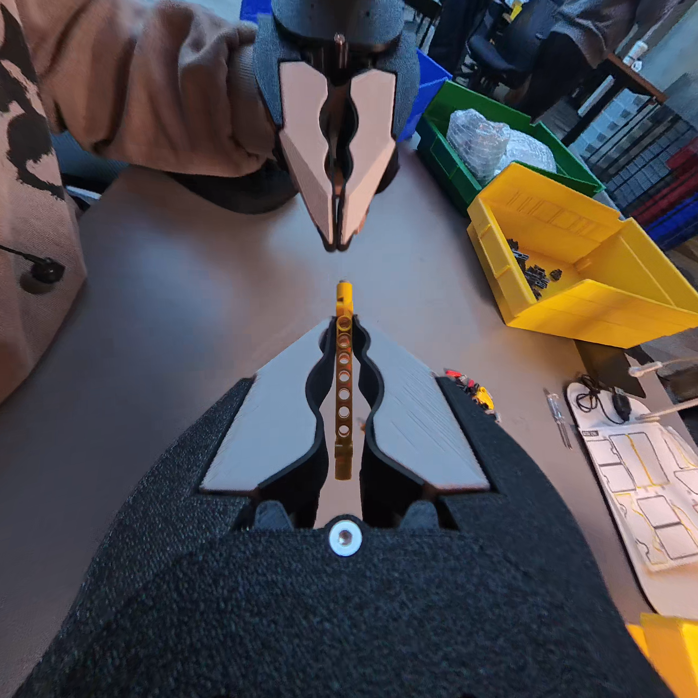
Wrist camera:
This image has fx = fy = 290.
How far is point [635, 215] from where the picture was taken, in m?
3.913 meters from the camera.
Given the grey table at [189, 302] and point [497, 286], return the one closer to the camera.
The grey table at [189, 302], it seems.
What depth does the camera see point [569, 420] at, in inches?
It's 13.2 inches away.
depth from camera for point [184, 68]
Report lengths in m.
Point [184, 68] sits about 0.210 meters away.
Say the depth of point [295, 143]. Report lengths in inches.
Point [295, 143] sits about 5.8 inches away.
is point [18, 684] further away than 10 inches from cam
No.
